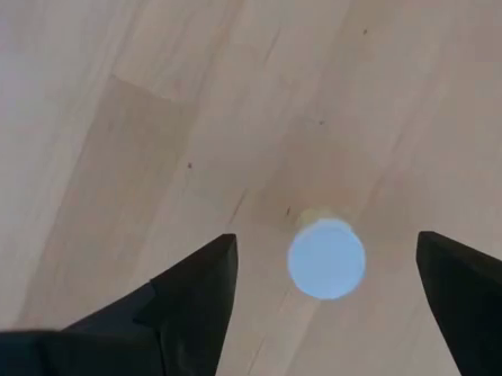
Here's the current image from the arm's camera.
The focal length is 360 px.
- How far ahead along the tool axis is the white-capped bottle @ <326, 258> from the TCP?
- roughly 11 mm
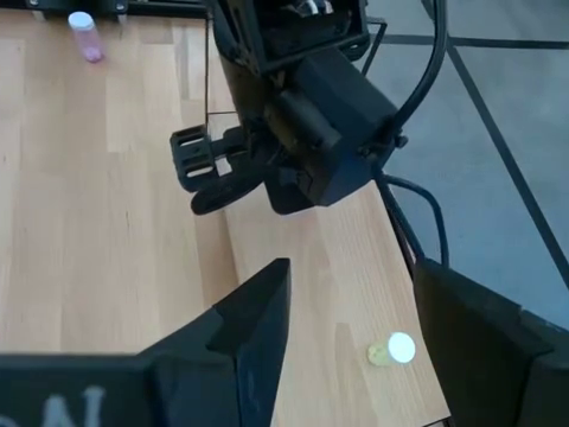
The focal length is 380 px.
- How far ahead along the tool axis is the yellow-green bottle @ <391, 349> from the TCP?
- roughly 183 mm
